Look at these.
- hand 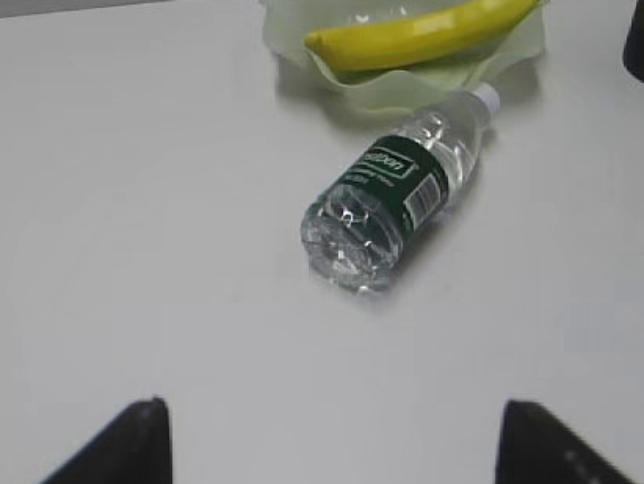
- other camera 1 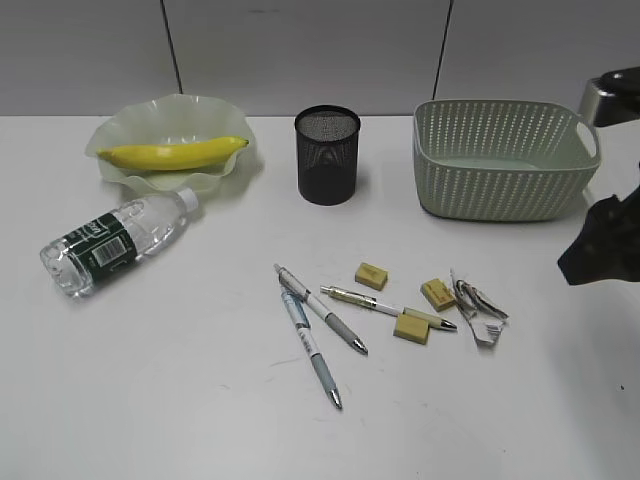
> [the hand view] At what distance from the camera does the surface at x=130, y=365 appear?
The camera sees the surface at x=130, y=365 at a depth of 432 mm.
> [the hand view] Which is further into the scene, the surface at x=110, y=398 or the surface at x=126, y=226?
When the surface at x=110, y=398 and the surface at x=126, y=226 are compared by camera distance, the farther is the surface at x=126, y=226.
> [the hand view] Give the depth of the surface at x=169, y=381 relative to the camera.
In camera coordinates, the surface at x=169, y=381 has a depth of 424 mm.
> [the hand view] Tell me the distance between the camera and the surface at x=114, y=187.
The surface at x=114, y=187 is at a depth of 536 mm.
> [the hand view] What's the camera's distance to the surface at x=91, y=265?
The range from the camera to the surface at x=91, y=265 is 486 mm.
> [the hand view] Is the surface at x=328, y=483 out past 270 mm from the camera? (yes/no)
Yes
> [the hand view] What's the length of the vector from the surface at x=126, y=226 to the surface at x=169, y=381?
The surface at x=126, y=226 and the surface at x=169, y=381 sit about 130 mm from each other.
